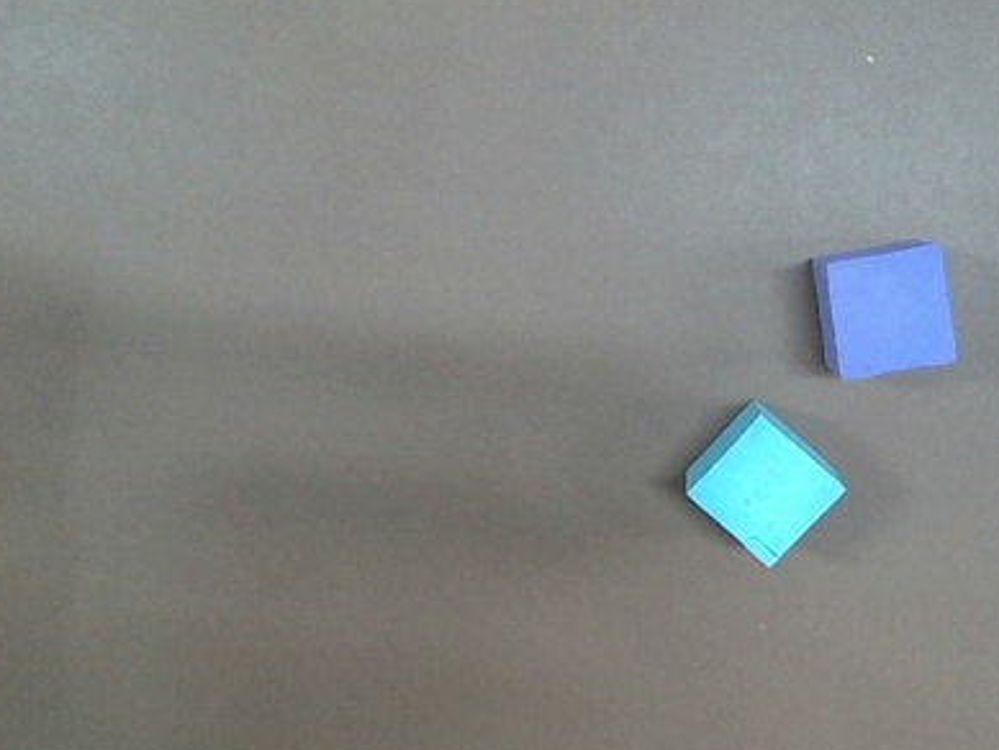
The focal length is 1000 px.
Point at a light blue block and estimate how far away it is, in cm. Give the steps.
Pixel: (758, 481)
Edge pixels: (716, 442), (811, 528)
Span in the image = √((811 - 716)² + (528 - 442)²) = 128 px
Physical span ≈ 6.8 cm
Depth = focal length · physical span / span in the image = 1000 · 6.8 / 128 = 53.1 cm
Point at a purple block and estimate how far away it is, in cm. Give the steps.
Pixel: (884, 296)
Edge pixels: (819, 319), (949, 301)
Span in the image = √((949 - 819)² + (319 - 301)²) = 131 px
Physical span ≈ 6.5 cm
Depth = focal length · physical span / span in the image = 1000 · 6.5 / 131 = 49.6 cm
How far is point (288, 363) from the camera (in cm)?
58.5
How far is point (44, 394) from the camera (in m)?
0.60
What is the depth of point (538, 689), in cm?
61.2
